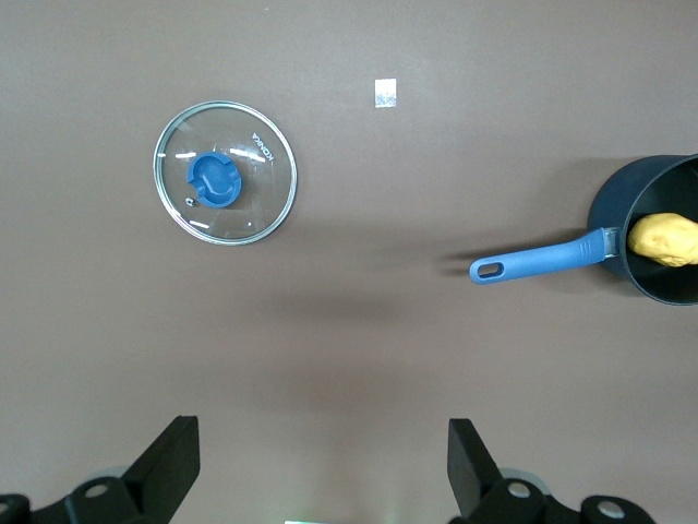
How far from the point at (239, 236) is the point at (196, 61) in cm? The distance is about 20.6cm.
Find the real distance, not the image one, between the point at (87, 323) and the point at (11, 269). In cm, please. That's roughly 11.6cm.
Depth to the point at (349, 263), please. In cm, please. Close to 54.8cm.
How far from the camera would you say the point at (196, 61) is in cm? About 48.0cm.
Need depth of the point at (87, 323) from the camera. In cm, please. 56.9cm, roughly.
